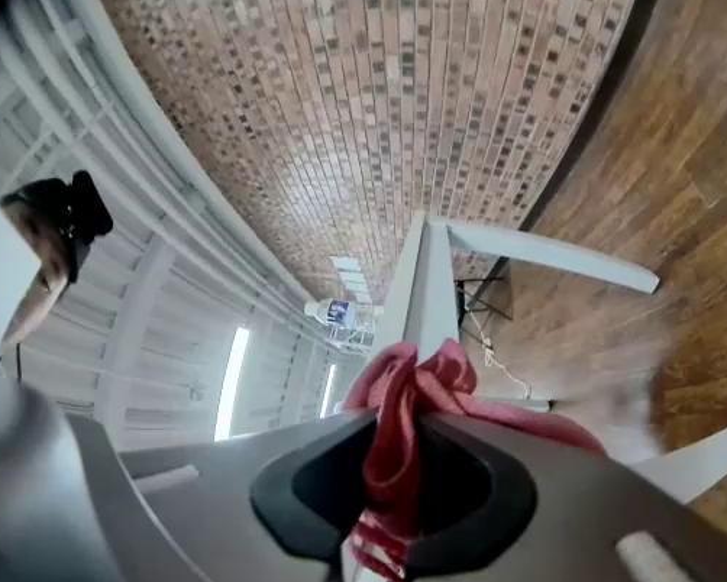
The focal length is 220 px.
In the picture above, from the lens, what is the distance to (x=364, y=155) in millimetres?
1139

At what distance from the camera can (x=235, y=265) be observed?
214.5cm

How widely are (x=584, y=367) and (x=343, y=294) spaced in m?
2.812

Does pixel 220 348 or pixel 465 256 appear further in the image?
pixel 220 348

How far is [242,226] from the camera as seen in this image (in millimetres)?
2049

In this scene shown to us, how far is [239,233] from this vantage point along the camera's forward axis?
86.26 inches

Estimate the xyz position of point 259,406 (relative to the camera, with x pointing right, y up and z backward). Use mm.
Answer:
(-1749, -1842, -3246)

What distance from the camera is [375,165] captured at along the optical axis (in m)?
1.179

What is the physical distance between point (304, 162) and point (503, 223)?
4.416 ft

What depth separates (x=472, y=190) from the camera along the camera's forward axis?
1125 mm

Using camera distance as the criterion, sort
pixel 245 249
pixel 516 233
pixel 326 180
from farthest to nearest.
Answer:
1. pixel 245 249
2. pixel 326 180
3. pixel 516 233

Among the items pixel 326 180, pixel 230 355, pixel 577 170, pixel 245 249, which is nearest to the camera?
pixel 577 170

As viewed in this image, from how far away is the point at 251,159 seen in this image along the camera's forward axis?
4.295 ft

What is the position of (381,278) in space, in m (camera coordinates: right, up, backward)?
(0.198, 0.138, -2.417)

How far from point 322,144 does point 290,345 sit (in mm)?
3772

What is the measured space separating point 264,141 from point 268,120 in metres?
0.151

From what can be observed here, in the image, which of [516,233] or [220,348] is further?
[220,348]

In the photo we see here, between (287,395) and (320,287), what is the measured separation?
244.3 cm

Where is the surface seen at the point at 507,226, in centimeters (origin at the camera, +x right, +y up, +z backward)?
(96.6, 45.8, -126.5)

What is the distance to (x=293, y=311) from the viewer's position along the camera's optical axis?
3399 mm

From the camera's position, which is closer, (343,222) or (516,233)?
(516,233)

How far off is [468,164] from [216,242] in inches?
85.00

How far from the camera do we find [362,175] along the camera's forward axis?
1.270 meters
